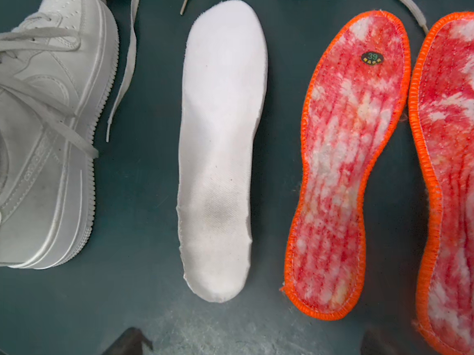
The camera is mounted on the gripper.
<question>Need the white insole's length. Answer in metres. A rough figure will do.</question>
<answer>Approx. 0.26 metres</answer>
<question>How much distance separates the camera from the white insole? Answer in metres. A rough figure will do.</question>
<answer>Approx. 0.23 metres</answer>
